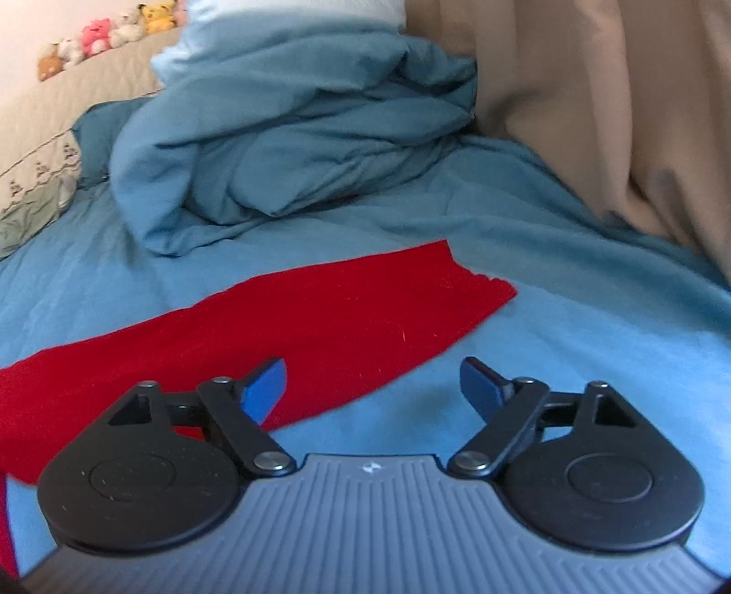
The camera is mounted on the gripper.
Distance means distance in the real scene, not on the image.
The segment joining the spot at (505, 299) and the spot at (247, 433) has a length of 17.2 cm.
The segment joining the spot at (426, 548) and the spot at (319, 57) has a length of 37.6 cm.
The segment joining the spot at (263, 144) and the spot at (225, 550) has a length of 31.7 cm.
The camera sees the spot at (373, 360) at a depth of 17.9 cm.
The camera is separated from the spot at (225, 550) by 3.7 cm.
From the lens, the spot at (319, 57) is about 28.3 cm away.
